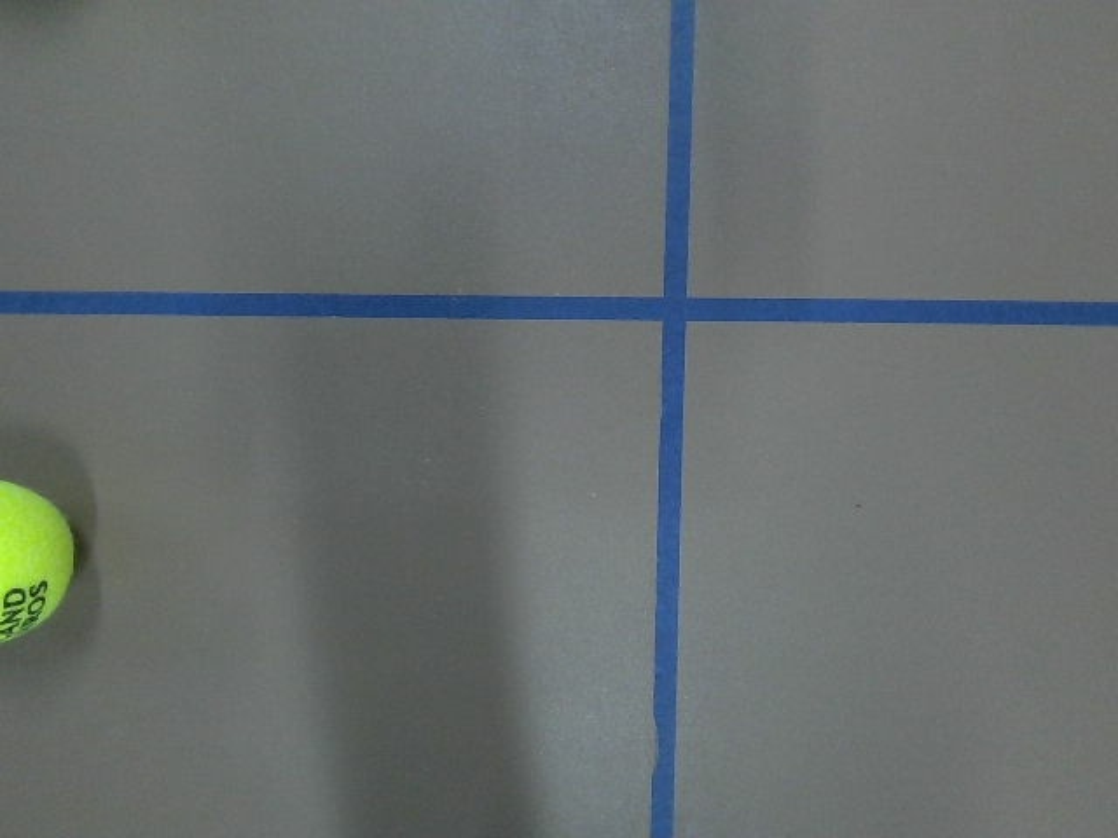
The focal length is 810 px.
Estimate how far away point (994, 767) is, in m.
0.356
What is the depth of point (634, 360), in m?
0.351
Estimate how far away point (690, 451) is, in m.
0.353
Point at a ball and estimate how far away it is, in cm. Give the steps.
Pixel: (37, 540)
Endpoints: (37, 494), (37, 625)
Size in the image = 625 - 494 = 131 px
Actual size ≈ 5.3 cm
Distance from the camera = focal length × actual size / size in the image = 810 × 5.3 / 131 = 32.8 cm
